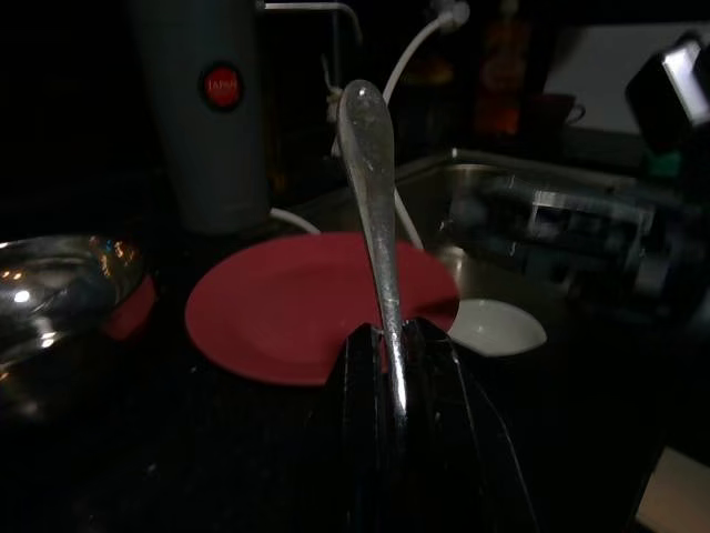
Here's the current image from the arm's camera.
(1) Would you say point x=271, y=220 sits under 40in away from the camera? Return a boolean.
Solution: True
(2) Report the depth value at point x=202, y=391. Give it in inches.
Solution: 12.0in
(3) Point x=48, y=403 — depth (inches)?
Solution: 10.1in
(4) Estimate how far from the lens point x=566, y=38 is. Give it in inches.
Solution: 36.9in
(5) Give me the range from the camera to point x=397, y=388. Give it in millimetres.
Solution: 91mm
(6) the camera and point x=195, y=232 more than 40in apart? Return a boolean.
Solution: False
